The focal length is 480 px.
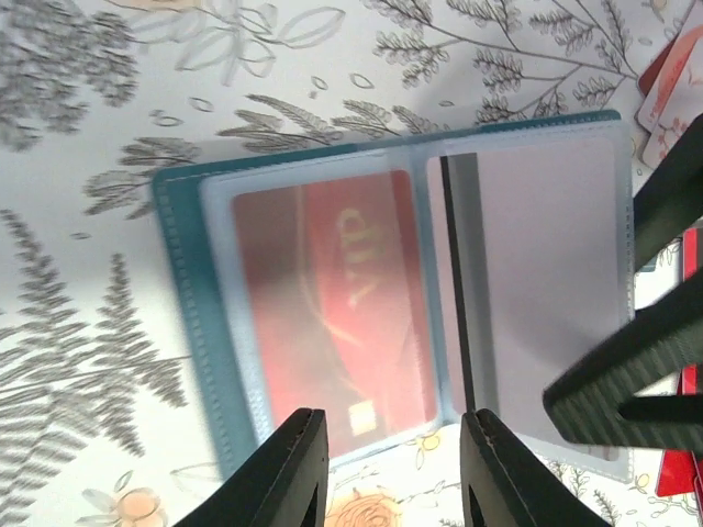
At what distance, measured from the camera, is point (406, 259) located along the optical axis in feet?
0.503

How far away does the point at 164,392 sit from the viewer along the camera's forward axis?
148 mm

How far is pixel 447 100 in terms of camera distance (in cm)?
15.3

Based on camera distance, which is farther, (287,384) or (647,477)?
(647,477)

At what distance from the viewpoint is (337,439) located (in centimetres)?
16.1

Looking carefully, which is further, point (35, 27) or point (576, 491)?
point (576, 491)

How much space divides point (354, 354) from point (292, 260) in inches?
1.46

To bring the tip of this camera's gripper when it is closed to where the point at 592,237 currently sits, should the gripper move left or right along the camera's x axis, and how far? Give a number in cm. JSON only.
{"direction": "right", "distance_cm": 4.9}

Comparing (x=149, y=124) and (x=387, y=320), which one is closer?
(x=149, y=124)

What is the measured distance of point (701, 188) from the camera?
0.111 m

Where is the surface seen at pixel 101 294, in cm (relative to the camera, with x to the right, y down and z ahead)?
(-7.0, 0.9, 13.9)

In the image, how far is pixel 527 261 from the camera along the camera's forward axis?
130mm

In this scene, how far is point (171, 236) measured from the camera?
13.9 centimetres

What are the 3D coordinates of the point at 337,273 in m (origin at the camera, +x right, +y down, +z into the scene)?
(-0.004, 0.003, 0.146)

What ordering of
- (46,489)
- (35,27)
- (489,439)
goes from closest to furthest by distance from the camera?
(489,439), (35,27), (46,489)

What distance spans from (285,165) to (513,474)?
0.103 metres

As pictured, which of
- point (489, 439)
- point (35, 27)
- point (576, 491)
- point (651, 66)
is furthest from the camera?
point (576, 491)

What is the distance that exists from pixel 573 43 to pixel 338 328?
128 mm

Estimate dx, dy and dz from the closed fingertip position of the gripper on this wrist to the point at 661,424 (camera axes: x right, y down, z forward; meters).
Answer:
(0.059, 0.001, 0.005)

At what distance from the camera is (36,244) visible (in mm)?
133

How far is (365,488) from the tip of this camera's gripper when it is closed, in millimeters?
90

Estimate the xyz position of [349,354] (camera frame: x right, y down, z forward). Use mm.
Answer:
(0, 29, 153)

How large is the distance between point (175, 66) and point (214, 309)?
0.068 meters

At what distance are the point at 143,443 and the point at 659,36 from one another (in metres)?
0.228

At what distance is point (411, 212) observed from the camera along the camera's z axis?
0.150 meters

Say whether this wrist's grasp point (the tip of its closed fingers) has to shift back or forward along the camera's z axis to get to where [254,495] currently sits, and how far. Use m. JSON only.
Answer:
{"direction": "back", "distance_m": 0.033}

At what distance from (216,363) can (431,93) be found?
0.356 ft
